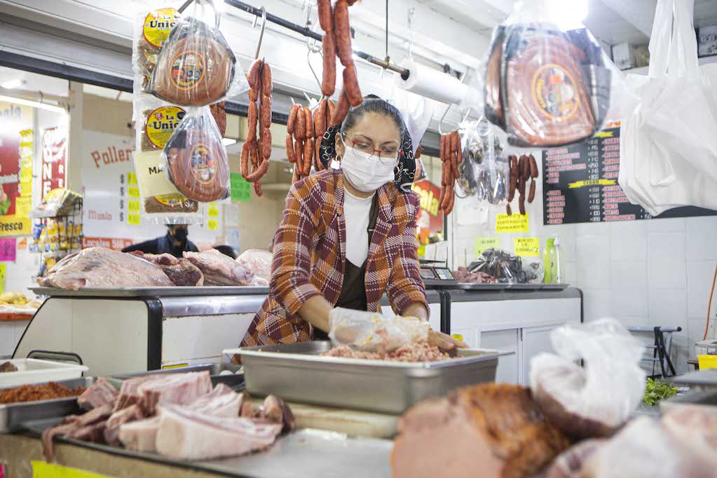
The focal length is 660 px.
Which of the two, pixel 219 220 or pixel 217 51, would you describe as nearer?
pixel 217 51

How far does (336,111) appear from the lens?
238 centimetres

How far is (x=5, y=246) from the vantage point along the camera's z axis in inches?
296

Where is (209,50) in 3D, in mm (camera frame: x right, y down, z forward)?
(-605, -766, 2672)

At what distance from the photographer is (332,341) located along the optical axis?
6.25ft

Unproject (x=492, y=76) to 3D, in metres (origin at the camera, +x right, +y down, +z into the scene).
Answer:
(0.34, -0.41, 1.67)

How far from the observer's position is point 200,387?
1521 millimetres

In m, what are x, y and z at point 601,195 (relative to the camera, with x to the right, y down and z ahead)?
(2.04, -0.36, 5.54)

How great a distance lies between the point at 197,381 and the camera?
152cm

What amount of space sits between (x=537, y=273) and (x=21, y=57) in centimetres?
412

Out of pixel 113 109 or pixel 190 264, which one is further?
pixel 113 109

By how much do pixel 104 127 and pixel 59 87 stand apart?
583mm

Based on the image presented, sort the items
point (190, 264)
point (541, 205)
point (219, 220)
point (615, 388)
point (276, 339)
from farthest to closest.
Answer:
point (219, 220), point (541, 205), point (190, 264), point (276, 339), point (615, 388)

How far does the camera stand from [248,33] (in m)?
4.28

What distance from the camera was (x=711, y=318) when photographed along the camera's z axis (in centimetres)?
494

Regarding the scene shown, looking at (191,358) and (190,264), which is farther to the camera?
(190,264)

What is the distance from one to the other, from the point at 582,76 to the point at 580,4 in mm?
1283

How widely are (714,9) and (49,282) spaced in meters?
4.74

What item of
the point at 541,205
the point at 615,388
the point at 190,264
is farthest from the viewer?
the point at 541,205

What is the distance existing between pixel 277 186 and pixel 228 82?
7.00m

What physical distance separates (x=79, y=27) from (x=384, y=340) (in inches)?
108

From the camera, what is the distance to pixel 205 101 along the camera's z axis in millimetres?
2697

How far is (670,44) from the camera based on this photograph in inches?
108
